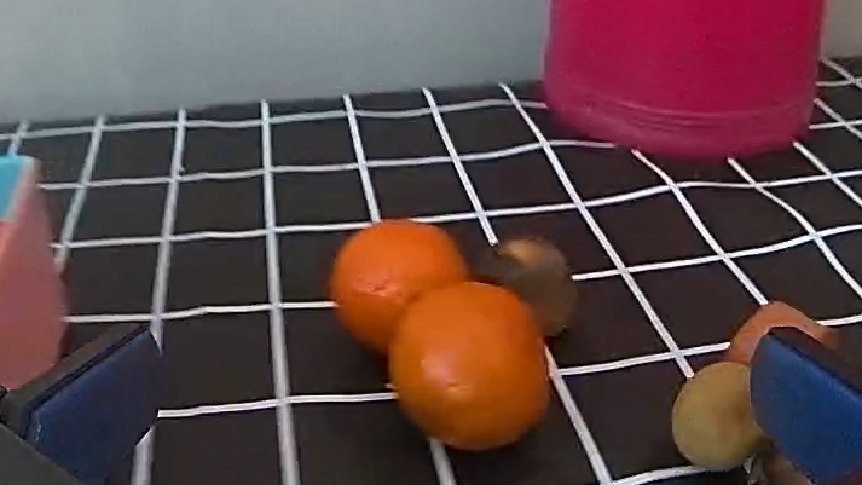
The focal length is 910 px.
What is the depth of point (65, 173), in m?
0.358
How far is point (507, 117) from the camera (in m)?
0.418
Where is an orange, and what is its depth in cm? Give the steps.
Pixel: (469, 352)
Edges: (455, 284), (482, 448)
Span in pixels = √((482 - 455)² + (448 - 284)²) = 166 px
True span ≈ 4.2 cm
Depth = focal length · true span / span in pixels = 910 · 4.2 / 166 = 23.0 cm
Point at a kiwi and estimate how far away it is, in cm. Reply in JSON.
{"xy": [717, 434], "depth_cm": 20.7}
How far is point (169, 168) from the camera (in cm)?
36.6
